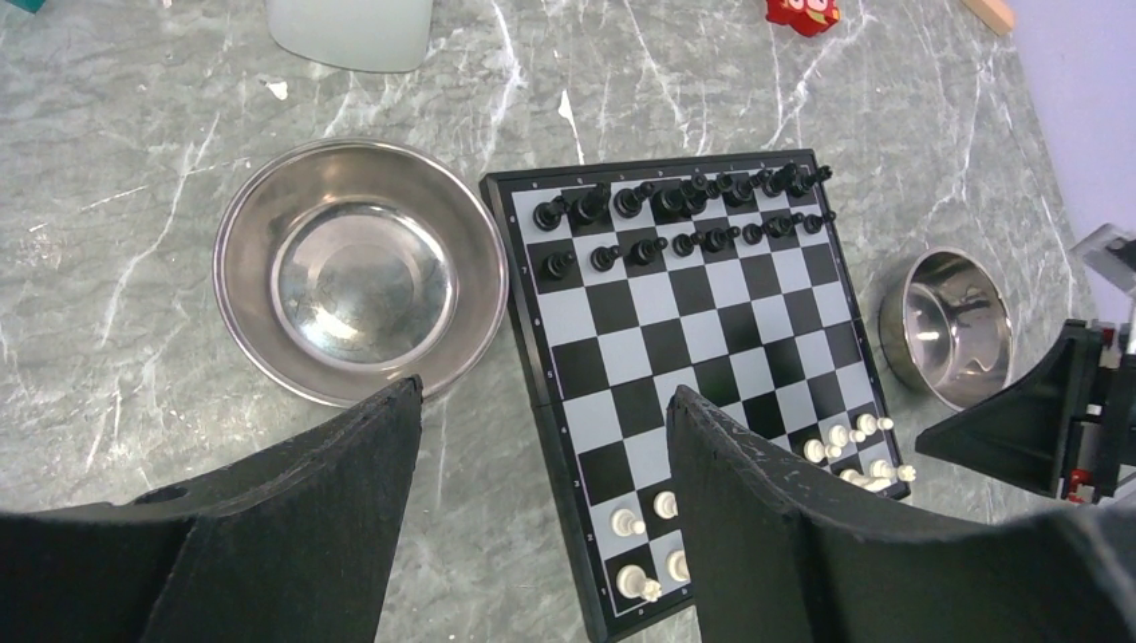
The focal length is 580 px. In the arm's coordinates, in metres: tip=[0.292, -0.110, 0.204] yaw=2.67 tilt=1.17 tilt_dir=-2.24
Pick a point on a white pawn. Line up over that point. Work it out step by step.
White pawn: at (636, 586)
Going straight down, the gripper lands at: (414, 431)
Error right in the image ≈ 0.129 m
Error up in the image ≈ -0.085 m
Image right, in the arm's axes = (cos(yaw), sin(yaw)) = (cos(2.67), sin(2.67)) = (-0.891, 0.454)
Image up, in the arm's axes = (-sin(yaw), cos(yaw)) = (-0.454, -0.891)
Move = error right · image right + error up · image up = 0.129 · (-0.891, 0.454) + (-0.085) · (-0.454, -0.891) = (-0.076, 0.134) m
Goal = tip + move = (0.292, -0.110) + (-0.076, 0.134) = (0.216, 0.024) m
Distance to move = √((-0.076)² + 0.134²) = 0.154 m
Lined up to begin with (within 0.02 m)? 0.154 ≥ 0.02, so no
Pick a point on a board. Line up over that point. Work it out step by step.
Board: at (732, 322)
Going straight down, the gripper lands at: (414, 431)
Error right in the image ≈ 0.207 m
Error up in the image ≈ 0.080 m
Image right, in the arm's axes = (cos(yaw), sin(yaw)) = (cos(2.67), sin(2.67)) = (-0.891, 0.454)
Image up, in the arm's axes = (-sin(yaw), cos(yaw)) = (-0.454, -0.891)
Move = error right · image right + error up · image up = 0.207 · (-0.891, 0.454) + 0.080 · (-0.454, -0.891) = (-0.221, 0.023) m
Goal = tip + move = (0.292, -0.110) + (-0.221, 0.023) = (0.071, -0.087) m
Distance to move = √((-0.221)² + 0.023²) = 0.222 m
Lined up to begin with (within 0.02 m)? 0.222 ≥ 0.02, so no
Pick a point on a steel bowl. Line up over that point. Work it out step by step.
Steel bowl: at (361, 275)
Going straight down, the gripper lands at: (414, 431)
Error right in the image ≈ -0.036 m
Error up in the image ≈ 0.084 m
Image right, in the arm's axes = (cos(yaw), sin(yaw)) = (cos(2.67), sin(2.67)) = (-0.891, 0.454)
Image up, in the arm's axes = (-sin(yaw), cos(yaw)) = (-0.454, -0.891)
Move = error right · image right + error up · image up = -0.036 · (-0.891, 0.454) + 0.084 · (-0.454, -0.891) = (-0.006, -0.091) m
Goal = tip + move = (0.292, -0.110) + (-0.006, -0.091) = (0.286, -0.201) m
Distance to move = √((-0.006)² + (-0.091)²) = 0.091 m
Lined up to begin with (within 0.02 m)? 0.091 ≥ 0.02, so no
